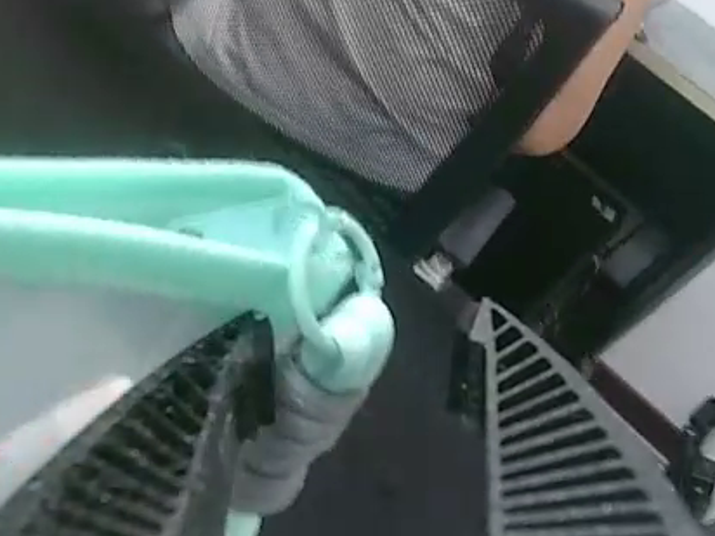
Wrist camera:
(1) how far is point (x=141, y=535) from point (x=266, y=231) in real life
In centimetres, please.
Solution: 5.8 centimetres
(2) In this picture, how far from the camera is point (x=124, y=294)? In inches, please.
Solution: 4.8 inches
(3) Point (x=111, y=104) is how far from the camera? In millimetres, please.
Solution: 449 millimetres
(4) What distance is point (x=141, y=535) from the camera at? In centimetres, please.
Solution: 9.0 centimetres
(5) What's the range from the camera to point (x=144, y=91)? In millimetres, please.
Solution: 473 millimetres
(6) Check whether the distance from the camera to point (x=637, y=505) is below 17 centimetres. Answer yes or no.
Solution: Yes
